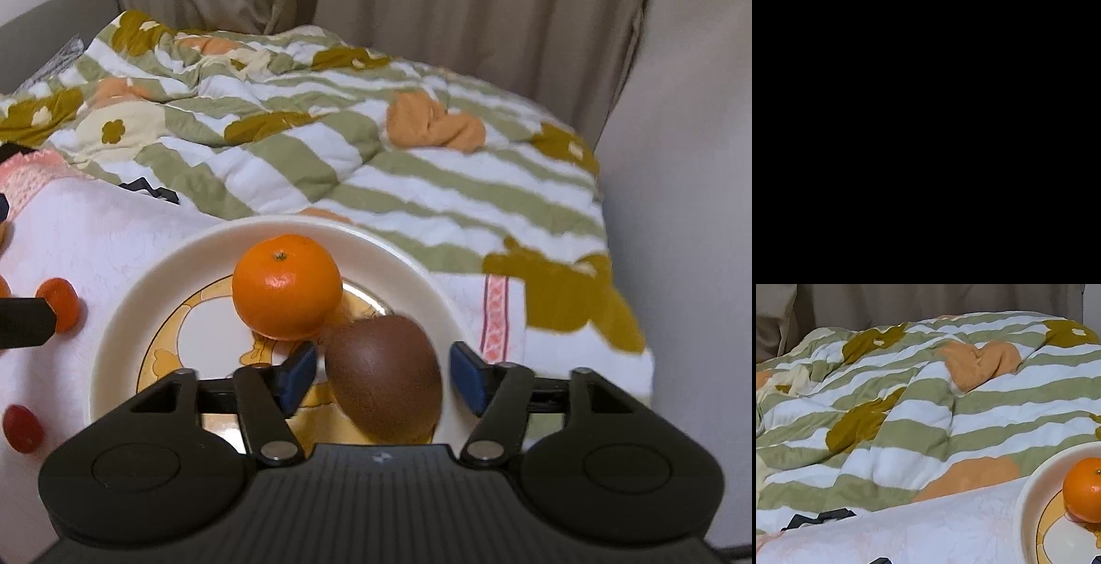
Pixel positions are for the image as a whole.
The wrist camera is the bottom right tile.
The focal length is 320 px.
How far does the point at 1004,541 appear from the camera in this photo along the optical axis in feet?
0.807

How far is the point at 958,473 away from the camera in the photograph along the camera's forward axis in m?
0.528

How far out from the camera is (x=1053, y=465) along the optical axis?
25.8 centimetres

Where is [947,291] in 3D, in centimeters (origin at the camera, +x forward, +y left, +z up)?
(126.3, -5.8, 56.3)

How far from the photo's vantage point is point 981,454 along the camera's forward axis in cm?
57.9

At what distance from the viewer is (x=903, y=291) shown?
125.9cm

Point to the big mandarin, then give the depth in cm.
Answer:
(1097,490), 21.8 cm

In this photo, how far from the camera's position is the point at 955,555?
0.804 feet

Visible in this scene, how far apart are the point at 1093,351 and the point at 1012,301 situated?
0.623 m

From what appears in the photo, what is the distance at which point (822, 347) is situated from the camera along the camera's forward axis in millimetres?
1076

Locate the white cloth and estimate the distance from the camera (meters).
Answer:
[950, 553], 0.247 meters

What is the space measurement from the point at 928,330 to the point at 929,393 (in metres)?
0.440

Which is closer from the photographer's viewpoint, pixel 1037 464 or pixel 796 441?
pixel 1037 464

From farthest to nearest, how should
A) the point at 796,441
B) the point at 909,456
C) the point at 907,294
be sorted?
the point at 907,294
the point at 796,441
the point at 909,456

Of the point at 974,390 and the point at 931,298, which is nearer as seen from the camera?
the point at 974,390

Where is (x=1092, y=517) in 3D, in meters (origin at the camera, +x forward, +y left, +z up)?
(0.219, -0.129, -0.072)

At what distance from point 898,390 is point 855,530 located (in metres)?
0.537

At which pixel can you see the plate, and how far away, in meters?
(1035, 490), 0.245 meters

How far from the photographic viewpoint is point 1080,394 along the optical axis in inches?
26.78

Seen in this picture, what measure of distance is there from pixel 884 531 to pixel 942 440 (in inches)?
14.41
